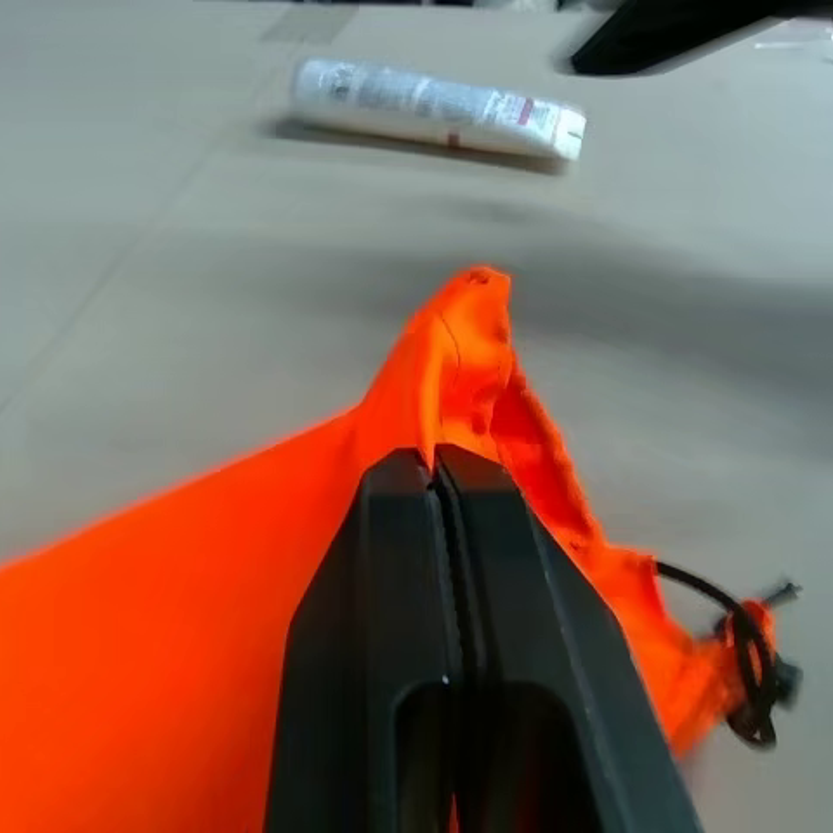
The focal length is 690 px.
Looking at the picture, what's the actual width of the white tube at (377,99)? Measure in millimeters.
around 33 millimeters
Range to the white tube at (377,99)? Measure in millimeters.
around 351 millimeters
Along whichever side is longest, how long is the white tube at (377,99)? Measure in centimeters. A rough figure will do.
around 15 centimeters
